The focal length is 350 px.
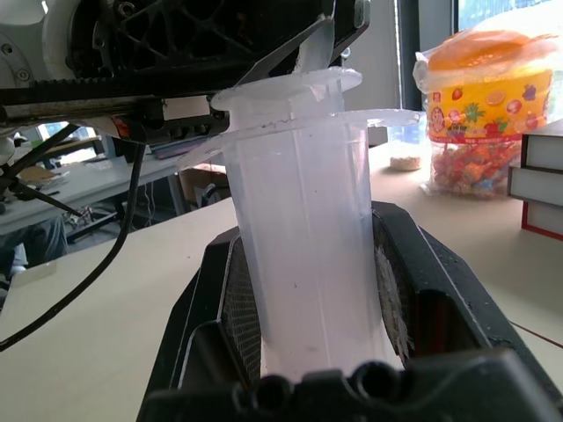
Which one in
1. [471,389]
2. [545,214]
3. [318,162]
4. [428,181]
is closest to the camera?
[471,389]

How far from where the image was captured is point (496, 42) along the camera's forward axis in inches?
16.40

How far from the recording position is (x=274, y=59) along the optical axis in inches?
3.37

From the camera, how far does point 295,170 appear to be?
0.247 ft

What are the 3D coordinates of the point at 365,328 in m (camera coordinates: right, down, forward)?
(0.022, 0.029, 0.085)

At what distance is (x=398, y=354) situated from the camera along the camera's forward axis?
74mm

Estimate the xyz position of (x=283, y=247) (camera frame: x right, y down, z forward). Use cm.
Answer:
(0.2, 0.8, 8.0)

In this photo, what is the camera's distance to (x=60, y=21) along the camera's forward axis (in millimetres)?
124

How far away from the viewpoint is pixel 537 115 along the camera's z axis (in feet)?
1.403

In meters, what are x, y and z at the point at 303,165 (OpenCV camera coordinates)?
(0.006, -0.010, 0.075)

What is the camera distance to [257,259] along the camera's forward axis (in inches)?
3.26

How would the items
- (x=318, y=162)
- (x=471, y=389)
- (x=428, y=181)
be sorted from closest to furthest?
(x=471, y=389) → (x=318, y=162) → (x=428, y=181)

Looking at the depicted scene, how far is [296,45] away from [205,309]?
0.215ft

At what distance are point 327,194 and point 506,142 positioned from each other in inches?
18.60

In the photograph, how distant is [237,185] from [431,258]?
0.144ft

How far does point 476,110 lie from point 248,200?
0.470 metres

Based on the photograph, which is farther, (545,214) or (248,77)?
(545,214)

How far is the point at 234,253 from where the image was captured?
0.270 feet

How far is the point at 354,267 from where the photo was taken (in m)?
0.081

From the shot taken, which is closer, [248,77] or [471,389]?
[471,389]

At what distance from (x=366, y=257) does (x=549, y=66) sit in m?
0.493

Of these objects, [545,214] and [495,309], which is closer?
[495,309]

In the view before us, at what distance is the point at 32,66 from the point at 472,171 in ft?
1.630
